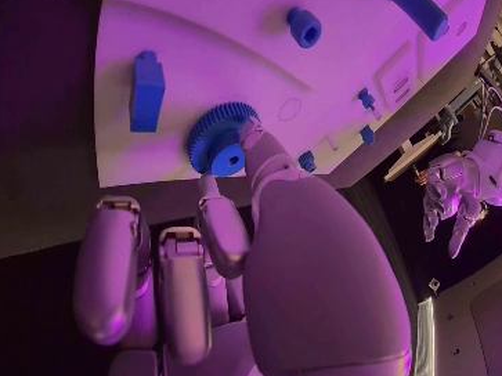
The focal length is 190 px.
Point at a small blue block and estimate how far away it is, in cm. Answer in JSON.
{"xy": [148, 86], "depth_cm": 5.7}
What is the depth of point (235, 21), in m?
0.063
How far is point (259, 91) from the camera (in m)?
0.121
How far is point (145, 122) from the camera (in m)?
0.068
